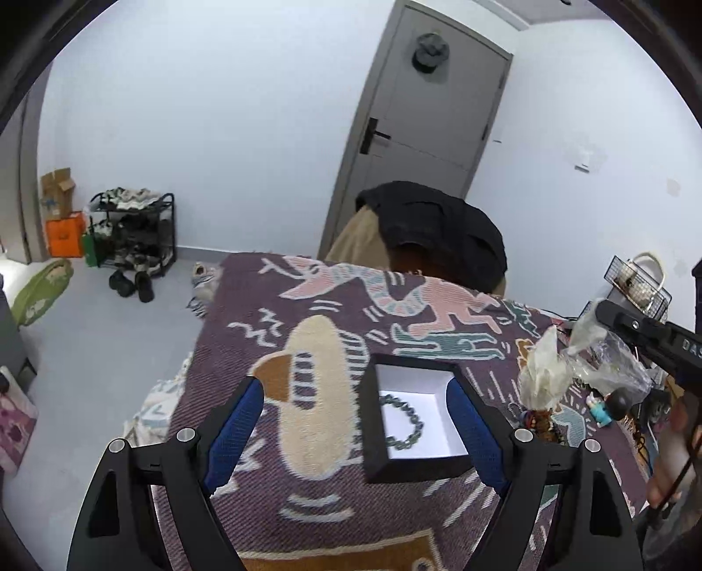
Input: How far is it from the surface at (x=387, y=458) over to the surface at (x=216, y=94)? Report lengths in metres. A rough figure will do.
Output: I get 1.77 m.
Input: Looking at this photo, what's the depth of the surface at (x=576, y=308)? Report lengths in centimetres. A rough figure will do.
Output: The surface at (x=576, y=308) sits about 85 cm away.
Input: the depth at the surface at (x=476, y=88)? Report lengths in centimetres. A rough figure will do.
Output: Estimated at 119 cm.
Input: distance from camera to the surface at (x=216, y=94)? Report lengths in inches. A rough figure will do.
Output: 41 in or so.
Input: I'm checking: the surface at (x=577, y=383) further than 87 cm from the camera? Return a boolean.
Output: false
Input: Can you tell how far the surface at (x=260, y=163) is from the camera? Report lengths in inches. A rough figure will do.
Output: Looks like 54 in.
